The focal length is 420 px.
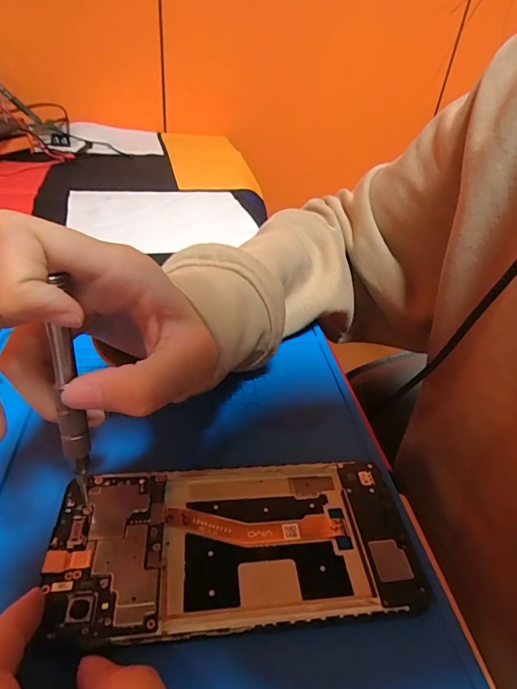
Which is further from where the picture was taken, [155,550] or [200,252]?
[200,252]

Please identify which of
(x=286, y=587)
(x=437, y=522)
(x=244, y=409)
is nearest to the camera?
(x=286, y=587)

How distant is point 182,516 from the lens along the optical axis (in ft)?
0.615

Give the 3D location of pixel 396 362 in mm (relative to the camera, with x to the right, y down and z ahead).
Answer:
(185, 24, 565)

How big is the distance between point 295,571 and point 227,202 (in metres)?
0.469

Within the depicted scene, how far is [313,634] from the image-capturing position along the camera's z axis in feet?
0.517

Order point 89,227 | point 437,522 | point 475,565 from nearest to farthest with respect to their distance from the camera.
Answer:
1. point 475,565
2. point 437,522
3. point 89,227

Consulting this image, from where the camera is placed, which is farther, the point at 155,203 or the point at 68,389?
the point at 155,203

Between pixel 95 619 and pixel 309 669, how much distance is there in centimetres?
7.8

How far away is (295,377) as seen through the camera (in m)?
0.278

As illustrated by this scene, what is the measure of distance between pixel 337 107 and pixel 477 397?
2.556 ft

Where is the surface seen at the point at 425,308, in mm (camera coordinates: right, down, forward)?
(141, -30, 356)

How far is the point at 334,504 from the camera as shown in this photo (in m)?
0.199

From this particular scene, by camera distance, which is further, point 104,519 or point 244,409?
point 244,409

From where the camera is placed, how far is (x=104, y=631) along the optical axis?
148 mm

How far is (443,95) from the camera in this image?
920 millimetres

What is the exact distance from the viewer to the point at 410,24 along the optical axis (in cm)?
78.3

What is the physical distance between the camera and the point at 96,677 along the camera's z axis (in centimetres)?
12.8

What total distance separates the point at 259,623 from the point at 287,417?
11.3cm

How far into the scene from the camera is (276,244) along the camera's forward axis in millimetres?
303

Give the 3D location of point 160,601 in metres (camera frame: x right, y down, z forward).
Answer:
(-0.036, 0.096, 0.157)

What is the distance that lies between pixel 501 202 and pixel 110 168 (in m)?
0.576

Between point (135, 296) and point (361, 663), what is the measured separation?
6.20 inches
